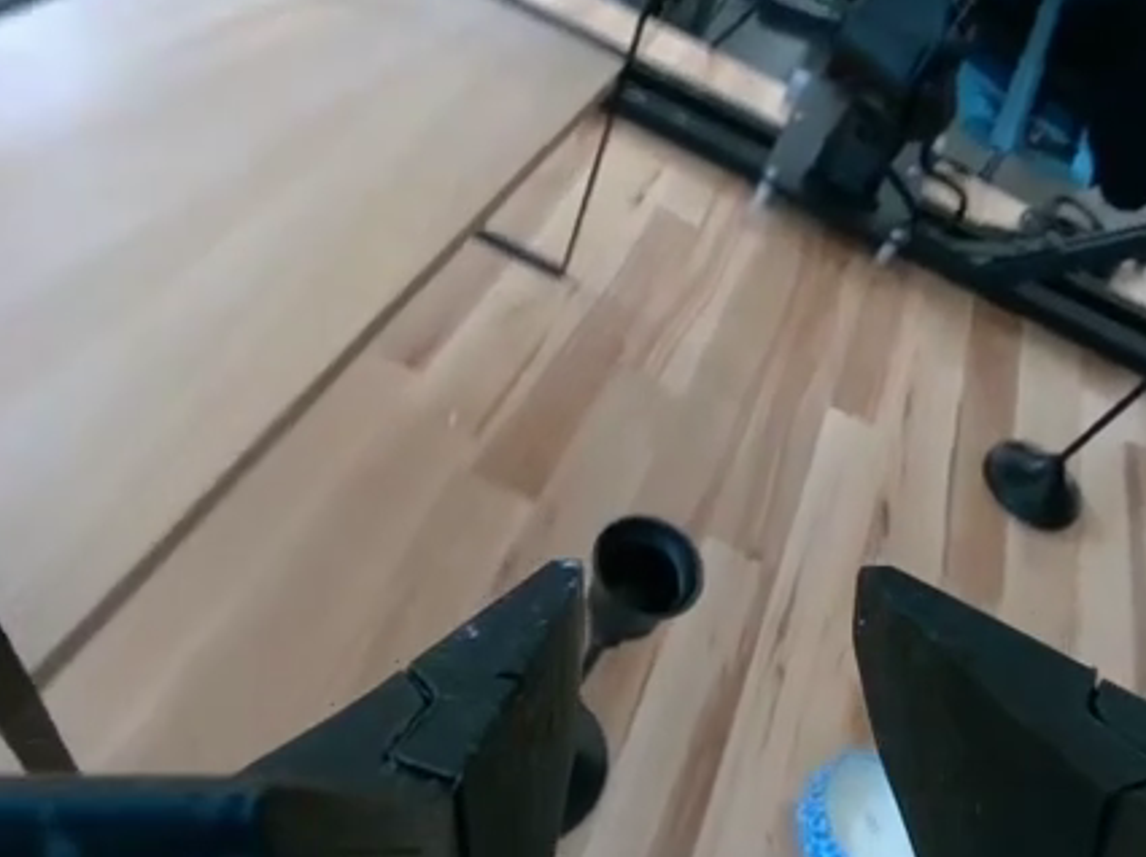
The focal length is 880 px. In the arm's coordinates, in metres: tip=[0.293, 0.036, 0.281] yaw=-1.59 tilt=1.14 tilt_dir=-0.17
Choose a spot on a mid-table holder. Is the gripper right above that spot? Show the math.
Mid-table holder: at (643, 567)
Spot straight below the gripper: below the picture
Offset right in the picture: about 0.024 m
Offset up in the picture: about 0.093 m
Picture right, in the arm's axes = (cos(yaw), sin(yaw)) = (cos(-1.59), sin(-1.59)) = (-0.019, -1.000)
Picture up, in the arm's axes = (-sin(yaw), cos(yaw)) = (1.000, -0.019)
Move = offset right * picture right + offset up * picture up = 0.024 * (-0.019, -1.000) + 0.093 * (1.000, -0.019) = (0.093, -0.026) m
Target = tip + move = (0.293, 0.036) + (0.093, -0.026) = (0.386, 0.010) m
Length of the move = sqrt(0.093^2 + (-0.026)^2) = 0.097 m
Lined up (within 0.02 m)? 0.097 >= 0.02, so no
